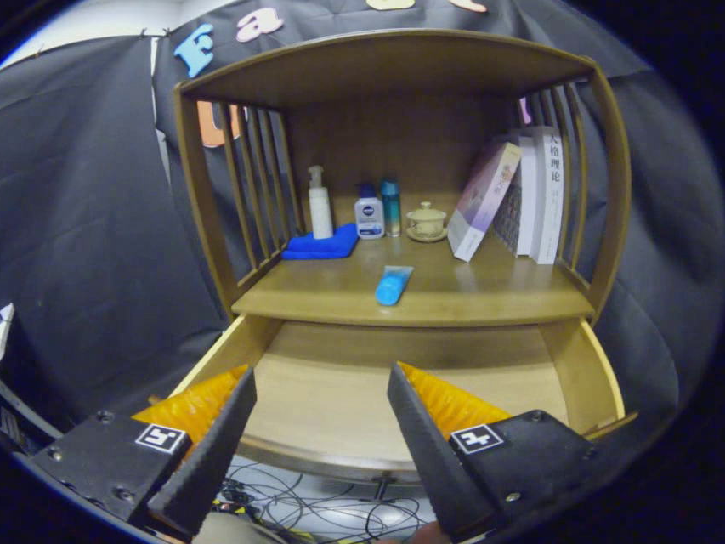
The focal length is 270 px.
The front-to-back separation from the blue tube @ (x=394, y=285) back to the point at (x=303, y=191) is 10 in.
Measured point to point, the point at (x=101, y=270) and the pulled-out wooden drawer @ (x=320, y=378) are 38 in apart.
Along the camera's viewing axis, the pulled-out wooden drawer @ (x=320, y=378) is 15 in out.
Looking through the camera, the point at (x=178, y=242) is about 39 in away.
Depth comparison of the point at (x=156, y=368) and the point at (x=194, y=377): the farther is the point at (x=156, y=368).
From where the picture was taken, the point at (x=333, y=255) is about 20 in away.
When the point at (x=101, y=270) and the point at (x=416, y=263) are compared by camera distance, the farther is the point at (x=101, y=270).
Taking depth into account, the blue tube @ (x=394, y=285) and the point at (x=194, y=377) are 11 in apart.
